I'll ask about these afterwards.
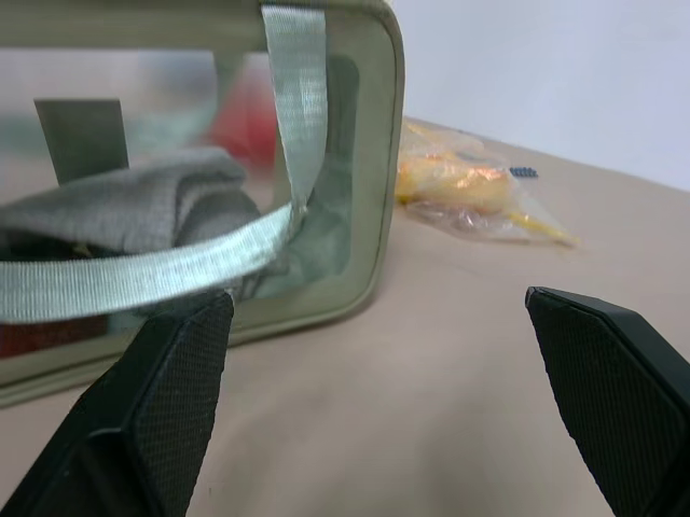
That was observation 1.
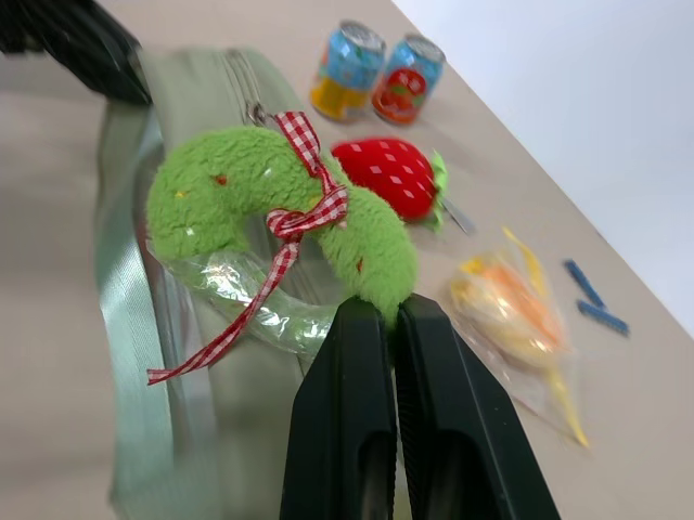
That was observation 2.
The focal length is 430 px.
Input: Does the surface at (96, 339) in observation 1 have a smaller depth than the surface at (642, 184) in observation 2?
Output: yes
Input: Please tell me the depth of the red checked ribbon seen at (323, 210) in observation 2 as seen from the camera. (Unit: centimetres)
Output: 10.1 centimeters
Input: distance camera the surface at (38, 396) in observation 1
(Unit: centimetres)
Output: 17.8 centimeters
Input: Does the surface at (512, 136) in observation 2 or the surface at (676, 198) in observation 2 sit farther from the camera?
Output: the surface at (512, 136) in observation 2
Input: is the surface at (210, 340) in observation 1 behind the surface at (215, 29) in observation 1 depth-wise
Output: no
